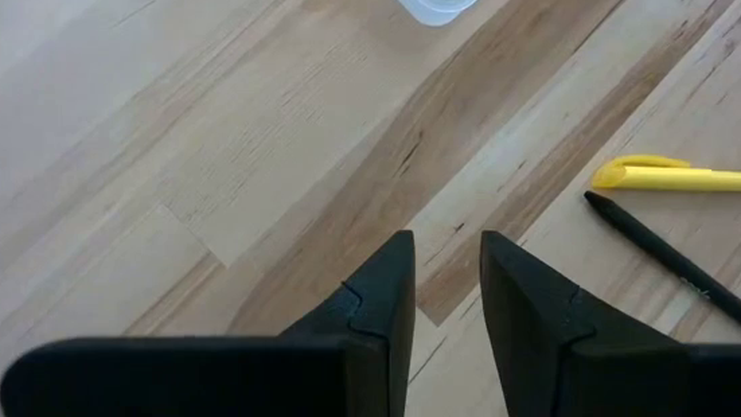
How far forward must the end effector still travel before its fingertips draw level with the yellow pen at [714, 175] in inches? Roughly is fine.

4 in

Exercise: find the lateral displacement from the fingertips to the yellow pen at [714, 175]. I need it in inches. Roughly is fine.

Right: 6 in

